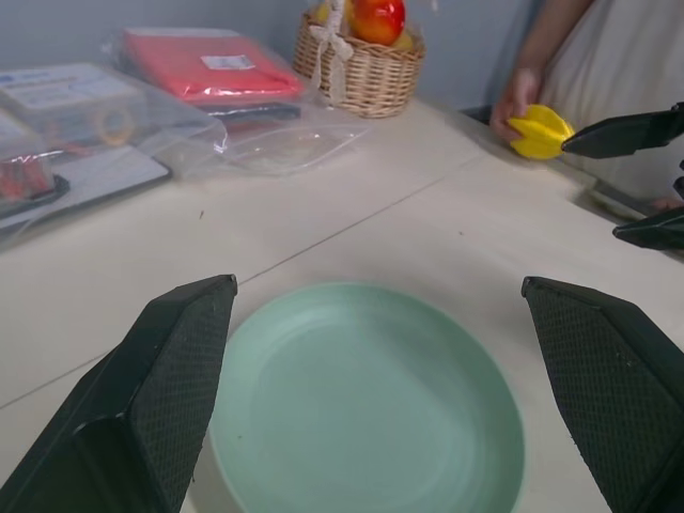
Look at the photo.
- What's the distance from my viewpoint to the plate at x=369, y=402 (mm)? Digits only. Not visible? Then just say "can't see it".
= 274
